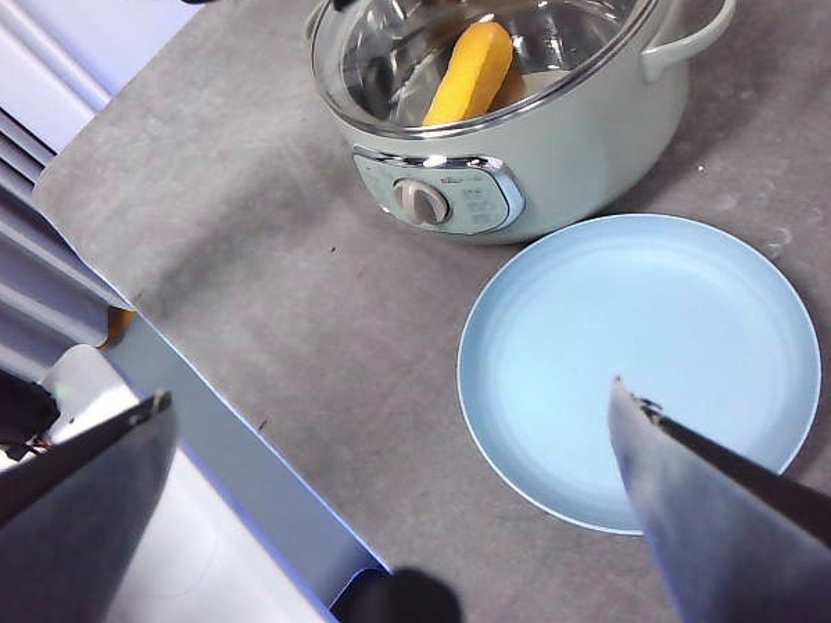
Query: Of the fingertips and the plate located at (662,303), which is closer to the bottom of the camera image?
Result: The fingertips.
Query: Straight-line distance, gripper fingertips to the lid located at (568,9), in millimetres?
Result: 434 mm.
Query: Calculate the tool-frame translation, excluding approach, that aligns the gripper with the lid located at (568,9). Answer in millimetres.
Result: Right: 129 mm, up: 97 mm.
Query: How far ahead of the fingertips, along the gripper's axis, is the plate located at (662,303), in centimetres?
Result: 25.2 cm.
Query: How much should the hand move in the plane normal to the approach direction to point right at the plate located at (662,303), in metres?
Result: Right: 0.168 m, down: 0.080 m.
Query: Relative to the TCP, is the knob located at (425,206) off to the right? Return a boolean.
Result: True
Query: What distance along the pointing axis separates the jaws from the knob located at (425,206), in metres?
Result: 0.288 m.
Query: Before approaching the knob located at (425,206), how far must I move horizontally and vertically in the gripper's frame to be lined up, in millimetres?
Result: Right: 19 mm, down: 26 mm.
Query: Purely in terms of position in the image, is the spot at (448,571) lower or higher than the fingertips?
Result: Lower.
